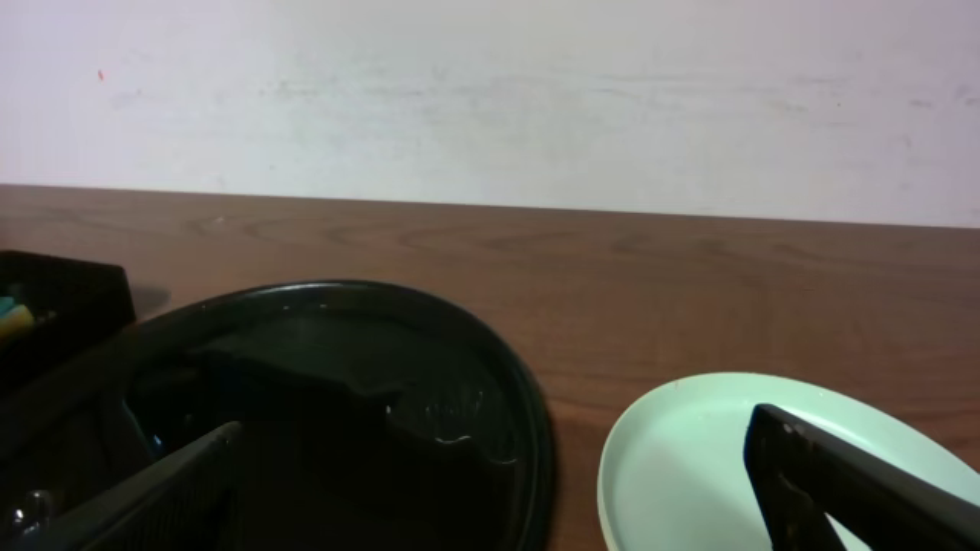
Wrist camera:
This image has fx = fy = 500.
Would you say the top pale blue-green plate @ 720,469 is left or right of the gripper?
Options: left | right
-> right
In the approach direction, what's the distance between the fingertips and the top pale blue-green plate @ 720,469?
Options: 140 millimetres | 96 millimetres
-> 140 millimetres
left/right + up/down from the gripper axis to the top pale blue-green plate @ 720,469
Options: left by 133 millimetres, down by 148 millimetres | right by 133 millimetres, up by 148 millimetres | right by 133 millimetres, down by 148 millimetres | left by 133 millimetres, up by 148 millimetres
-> right by 133 millimetres, down by 148 millimetres
